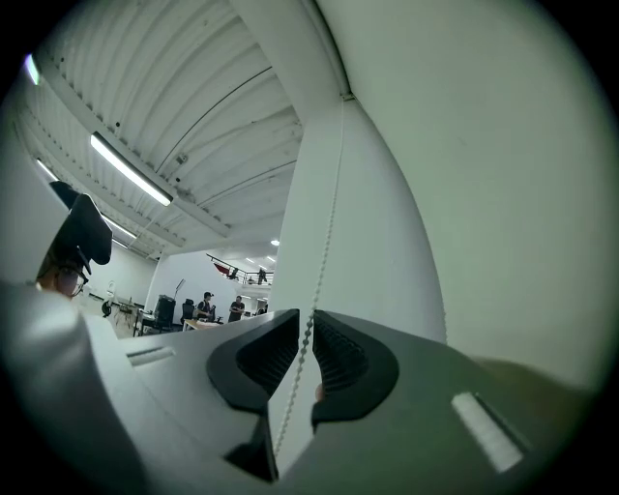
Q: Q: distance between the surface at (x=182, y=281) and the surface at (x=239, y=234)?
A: Approximately 2.99 m
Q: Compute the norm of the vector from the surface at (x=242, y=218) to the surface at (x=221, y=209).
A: Approximately 0.29 m
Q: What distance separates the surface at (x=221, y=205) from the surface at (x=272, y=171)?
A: Approximately 0.93 m
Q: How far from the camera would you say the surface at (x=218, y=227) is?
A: Approximately 1.95 m
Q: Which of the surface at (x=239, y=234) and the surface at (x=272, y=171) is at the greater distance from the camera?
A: The surface at (x=239, y=234)
